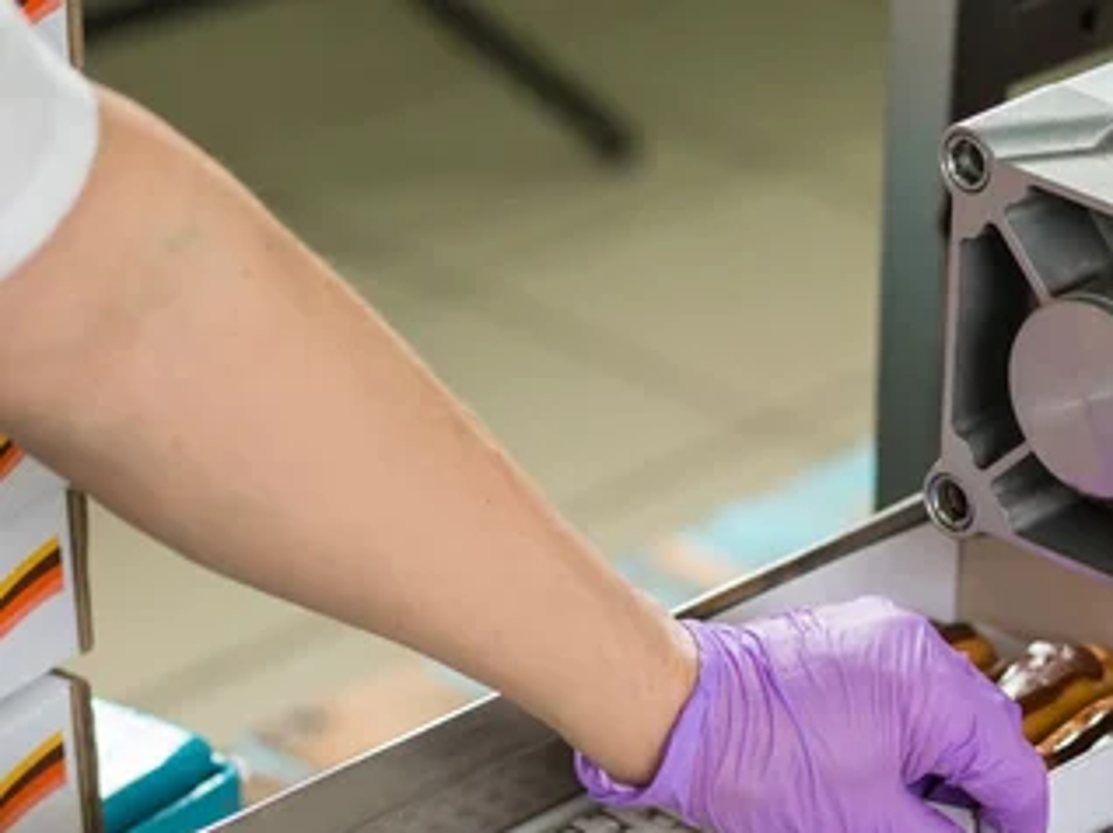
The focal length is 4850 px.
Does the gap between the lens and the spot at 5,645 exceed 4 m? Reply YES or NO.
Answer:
NO
